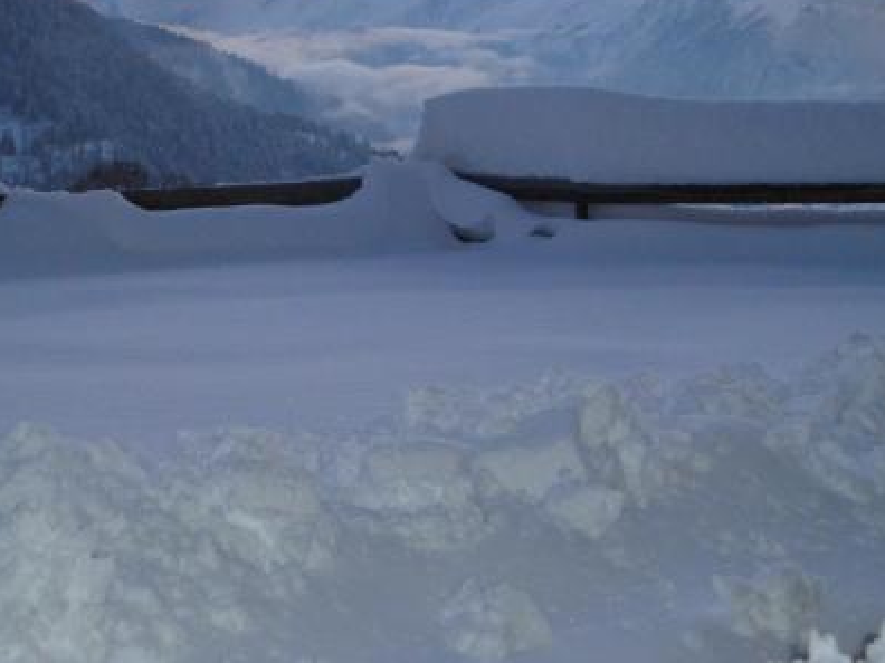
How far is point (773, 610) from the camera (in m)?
2.635
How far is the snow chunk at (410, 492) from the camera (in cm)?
295.3
